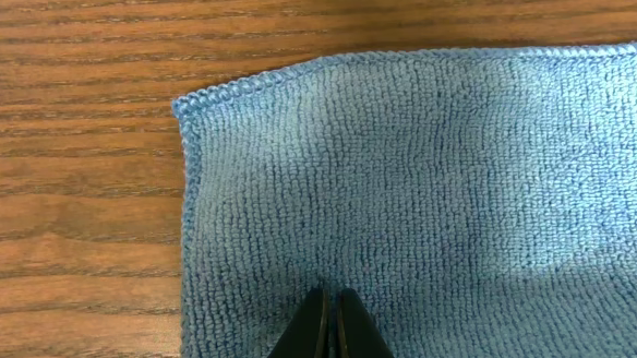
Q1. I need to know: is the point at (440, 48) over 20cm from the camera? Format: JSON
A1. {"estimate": false}

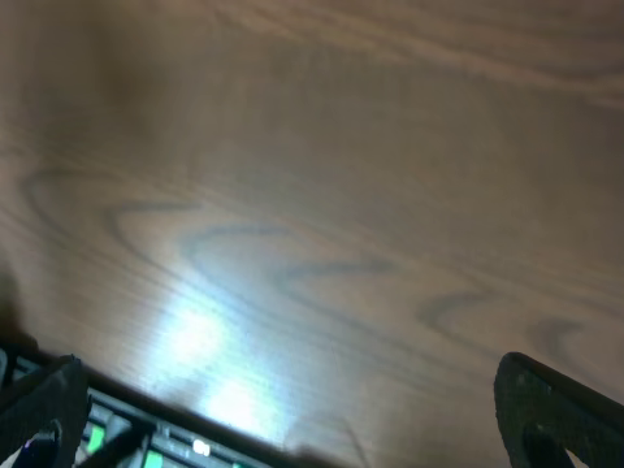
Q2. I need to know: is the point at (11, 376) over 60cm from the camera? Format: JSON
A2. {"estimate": false}

